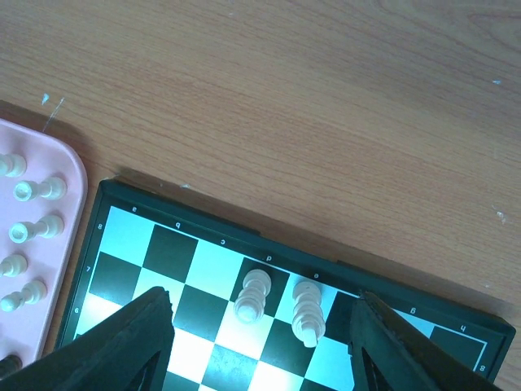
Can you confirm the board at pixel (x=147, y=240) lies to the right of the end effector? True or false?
False.
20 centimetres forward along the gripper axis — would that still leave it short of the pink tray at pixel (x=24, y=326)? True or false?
False.
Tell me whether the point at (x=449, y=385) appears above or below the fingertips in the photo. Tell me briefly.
In the photo, the point at (x=449, y=385) is below the fingertips.
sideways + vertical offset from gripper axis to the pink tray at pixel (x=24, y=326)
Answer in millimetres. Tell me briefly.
It's 183 millimetres to the left and 123 millimetres down.
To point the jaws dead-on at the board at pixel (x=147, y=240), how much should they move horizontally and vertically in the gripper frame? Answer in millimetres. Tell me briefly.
Move 78 millimetres to the left and 48 millimetres down.
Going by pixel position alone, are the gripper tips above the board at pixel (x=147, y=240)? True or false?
False.
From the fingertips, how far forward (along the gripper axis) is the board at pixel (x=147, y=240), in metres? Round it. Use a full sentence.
The fingertips would draw even with the board at pixel (x=147, y=240) after a forward move of 0.11 metres.
